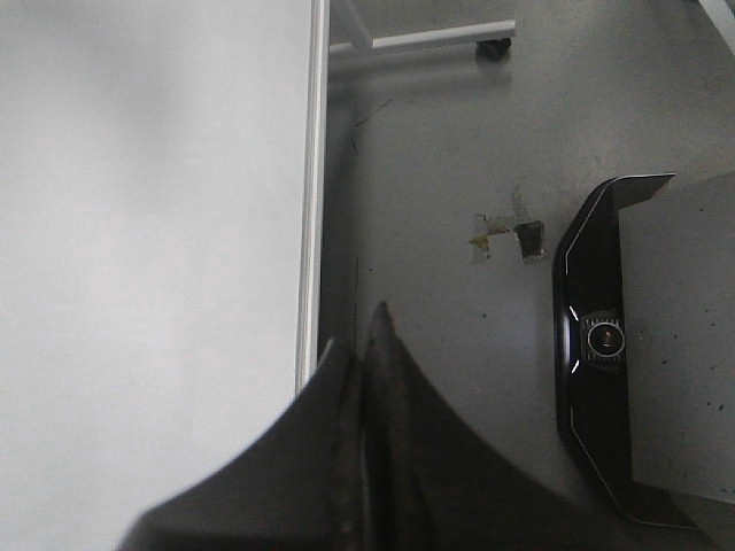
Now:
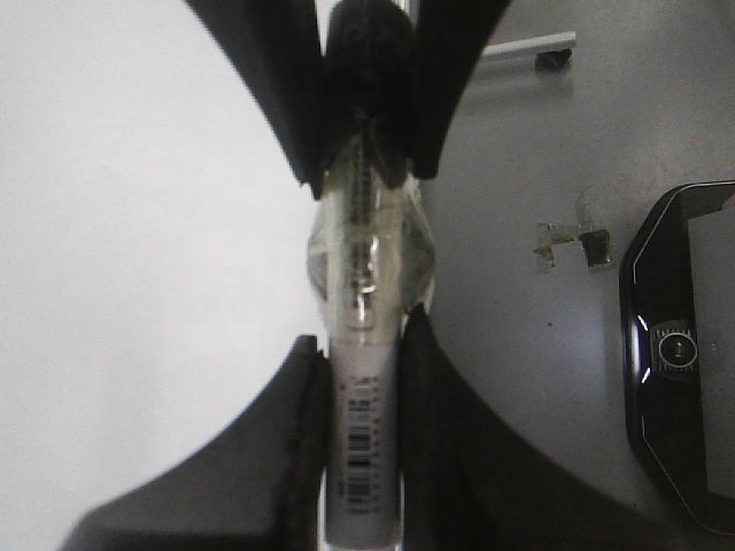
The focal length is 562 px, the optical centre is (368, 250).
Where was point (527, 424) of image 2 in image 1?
[460, 415]
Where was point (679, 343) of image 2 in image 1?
[607, 333]
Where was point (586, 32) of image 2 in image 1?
[525, 22]
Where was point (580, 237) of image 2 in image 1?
[515, 228]
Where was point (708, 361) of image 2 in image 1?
[634, 350]
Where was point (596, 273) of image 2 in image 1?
[530, 265]
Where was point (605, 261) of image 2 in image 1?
[539, 252]
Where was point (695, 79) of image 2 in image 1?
[630, 74]
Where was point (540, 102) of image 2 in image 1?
[480, 92]
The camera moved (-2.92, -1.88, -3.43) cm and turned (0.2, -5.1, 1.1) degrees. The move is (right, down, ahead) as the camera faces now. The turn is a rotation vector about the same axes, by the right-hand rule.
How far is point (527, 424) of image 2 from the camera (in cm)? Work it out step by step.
Match in image 1: (460, 415)
Lens distortion: small
Corrected for the turn = (460, 415) rotated by (-0.2, 5.1, -1.1) degrees = (516, 418)
Disparity in x = 516 − 527 = -11 px
Pixels from centre = 516 − 368 = 148 px
Depth = (focal length × move right − pixels from centre × move ahead) / disparity = (562 × (-2.92) − 148 × (-3.43)) / (-11) = (-1641.04 − (-507.64)) / (-11) = -1133.4 / (-11) = 103.0 cm
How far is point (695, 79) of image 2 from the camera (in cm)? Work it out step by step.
Match in image 1: (630, 74)
Lens distortion: small
Corrected for the turn = (630, 74) rotated by (-0.2, 5.1, -1.1) degrees = (690, 62)
Disparity in y = 62 − 79 = -17 px
Pixels from centre = 62 − 250 = -188 px
Depth = (focal length × move down − pixels from centre × move ahead) / disparity = (562 × (-1.88) − (-188) × (-3.43)) / (-17) = (-1056.56 − 644.84) / (-17) = -1701.4 / (-17) = 100.1 cm
